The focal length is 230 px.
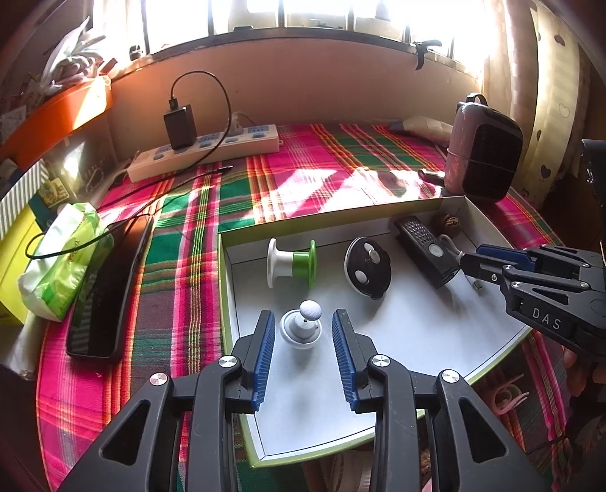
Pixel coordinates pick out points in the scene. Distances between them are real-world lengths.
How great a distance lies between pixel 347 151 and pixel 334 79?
0.676 ft

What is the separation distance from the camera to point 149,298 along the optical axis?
0.530 ft

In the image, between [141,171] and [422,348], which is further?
[141,171]

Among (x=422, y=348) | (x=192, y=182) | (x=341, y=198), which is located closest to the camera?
(x=422, y=348)

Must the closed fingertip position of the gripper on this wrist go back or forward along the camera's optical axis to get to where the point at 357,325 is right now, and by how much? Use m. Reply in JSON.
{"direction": "forward", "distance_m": 0.019}

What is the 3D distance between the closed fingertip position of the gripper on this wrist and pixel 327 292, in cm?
4.1

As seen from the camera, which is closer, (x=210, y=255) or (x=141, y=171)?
(x=210, y=255)

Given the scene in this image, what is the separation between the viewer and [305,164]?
0.299 metres

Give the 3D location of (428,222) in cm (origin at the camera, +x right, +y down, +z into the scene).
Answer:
(12.5, -3.5, 20.7)

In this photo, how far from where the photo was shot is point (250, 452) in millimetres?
71

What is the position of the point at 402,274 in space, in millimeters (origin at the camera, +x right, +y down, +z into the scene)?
(80, 14, 175)

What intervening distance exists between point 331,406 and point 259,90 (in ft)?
1.652

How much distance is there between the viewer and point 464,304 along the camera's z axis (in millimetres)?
156

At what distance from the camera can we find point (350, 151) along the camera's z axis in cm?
33.6

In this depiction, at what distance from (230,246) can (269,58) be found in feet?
1.343

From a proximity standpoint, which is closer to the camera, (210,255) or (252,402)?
(252,402)

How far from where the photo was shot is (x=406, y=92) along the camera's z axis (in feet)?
1.313

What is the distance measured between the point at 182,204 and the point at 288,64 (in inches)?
13.75

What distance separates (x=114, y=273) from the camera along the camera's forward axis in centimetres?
16.8

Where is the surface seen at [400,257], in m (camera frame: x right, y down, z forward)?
(0.083, 0.001, 0.187)

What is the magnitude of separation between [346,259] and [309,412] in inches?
3.97

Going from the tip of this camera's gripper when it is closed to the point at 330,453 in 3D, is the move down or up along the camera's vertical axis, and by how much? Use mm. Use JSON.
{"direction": "down", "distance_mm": 47}

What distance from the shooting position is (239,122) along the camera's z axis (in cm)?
36.3

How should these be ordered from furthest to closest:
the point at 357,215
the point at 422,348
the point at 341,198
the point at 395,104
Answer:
the point at 395,104, the point at 341,198, the point at 357,215, the point at 422,348

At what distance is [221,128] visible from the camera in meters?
0.411

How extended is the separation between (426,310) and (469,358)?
53 millimetres

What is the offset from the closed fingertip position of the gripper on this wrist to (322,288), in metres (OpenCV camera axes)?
(0.015, -0.012, 0.037)
